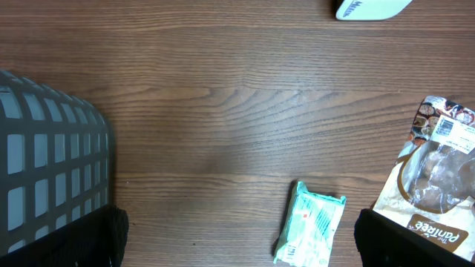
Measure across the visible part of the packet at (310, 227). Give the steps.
Real size ~ 6.7 cm
Opposite edges: (285, 221), (333, 234)
Apparent size = sqrt((333 - 285)**2 + (234 - 221)**2) = 50 px
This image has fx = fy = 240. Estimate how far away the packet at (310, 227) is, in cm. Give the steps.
Distance from the camera = focal length * real size / apparent size = 240 * 6.7 / 50 = 32.2 cm
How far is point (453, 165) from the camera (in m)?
0.361
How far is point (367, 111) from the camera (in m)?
0.354
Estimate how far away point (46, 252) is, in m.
0.060
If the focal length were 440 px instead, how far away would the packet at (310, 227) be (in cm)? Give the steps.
Distance from the camera = focal length * real size / apparent size = 440 * 6.7 / 50 = 59.0 cm
